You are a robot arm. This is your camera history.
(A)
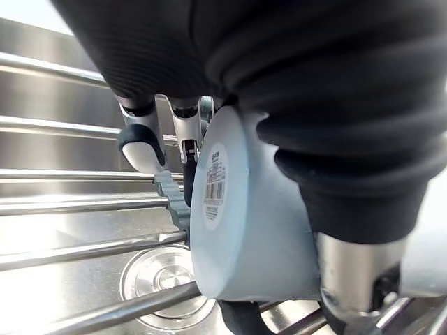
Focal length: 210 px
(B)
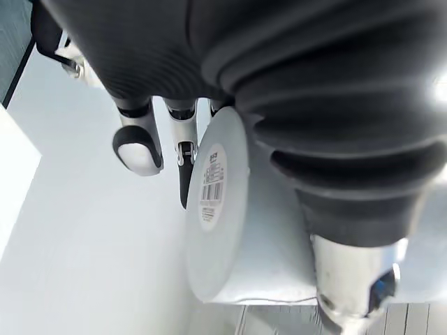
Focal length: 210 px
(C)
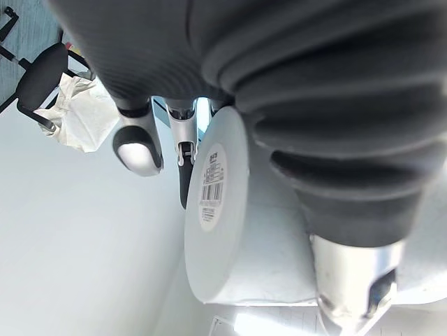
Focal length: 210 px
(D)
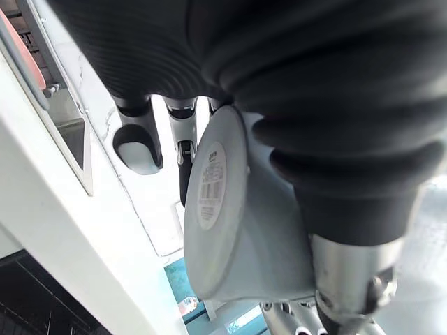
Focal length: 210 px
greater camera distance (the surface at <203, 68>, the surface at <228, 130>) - The surface at <228, 130>.
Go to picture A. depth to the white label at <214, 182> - 9 centimetres.
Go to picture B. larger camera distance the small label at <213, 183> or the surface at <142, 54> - The small label at <213, 183>.
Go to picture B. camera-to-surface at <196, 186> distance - 11 centimetres.
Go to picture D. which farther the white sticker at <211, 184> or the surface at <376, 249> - The white sticker at <211, 184>.
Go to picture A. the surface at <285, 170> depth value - 6 centimetres.
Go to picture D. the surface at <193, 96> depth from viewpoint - 9 centimetres.
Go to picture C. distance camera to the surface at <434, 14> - 4 centimetres.
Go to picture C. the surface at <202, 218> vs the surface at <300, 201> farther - The surface at <202, 218>.
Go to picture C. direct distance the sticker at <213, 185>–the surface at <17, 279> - 169 centimetres.
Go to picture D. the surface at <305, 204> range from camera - 7 centimetres.
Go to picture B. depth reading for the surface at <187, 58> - 6 centimetres.
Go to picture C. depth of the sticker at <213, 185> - 9 centimetres.
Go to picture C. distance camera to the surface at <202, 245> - 10 centimetres.
